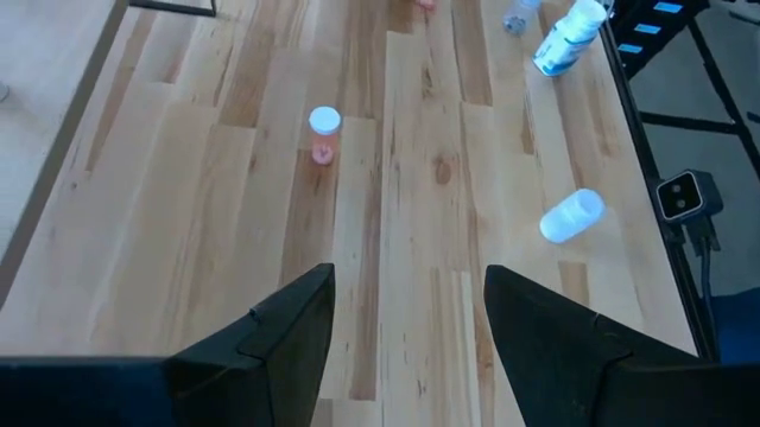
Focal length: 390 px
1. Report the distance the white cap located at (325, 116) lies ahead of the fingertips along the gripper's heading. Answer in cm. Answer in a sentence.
The along-axis distance from the fingertips to the white cap located at (325, 116) works out to 25.2 centimeters.
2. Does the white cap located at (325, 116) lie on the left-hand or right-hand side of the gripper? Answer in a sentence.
To reach the white cap located at (325, 116), the hand has to go left.
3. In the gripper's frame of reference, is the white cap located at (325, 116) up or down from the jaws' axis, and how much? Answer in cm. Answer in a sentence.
The up/down move of the end effector in its own frame that lines it up with the white cap located at (325, 116) is 2.3 centimeters up.
